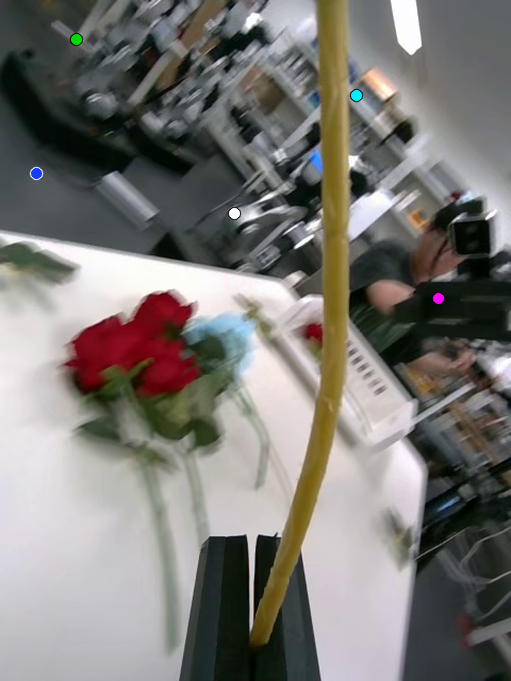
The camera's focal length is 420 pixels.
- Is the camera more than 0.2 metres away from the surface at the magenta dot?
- Yep.
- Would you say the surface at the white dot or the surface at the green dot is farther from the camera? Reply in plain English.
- I'd go with the surface at the green dot.
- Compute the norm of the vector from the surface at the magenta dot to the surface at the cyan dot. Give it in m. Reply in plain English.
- Somewhere around 6.45 metres.
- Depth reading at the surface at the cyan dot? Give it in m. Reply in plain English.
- It's 5.80 metres away.
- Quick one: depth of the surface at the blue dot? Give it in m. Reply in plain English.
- Depth: 2.15 metres.
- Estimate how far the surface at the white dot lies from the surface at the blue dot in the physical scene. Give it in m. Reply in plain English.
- Roughly 1.05 metres in a straight line.
